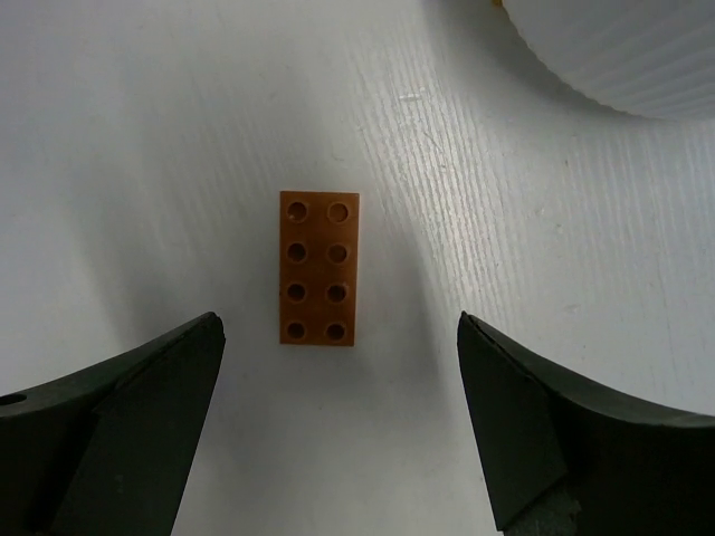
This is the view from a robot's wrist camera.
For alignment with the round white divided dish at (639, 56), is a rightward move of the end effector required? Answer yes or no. Yes.
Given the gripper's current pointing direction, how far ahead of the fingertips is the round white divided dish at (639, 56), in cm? Roughly 3.8 cm.
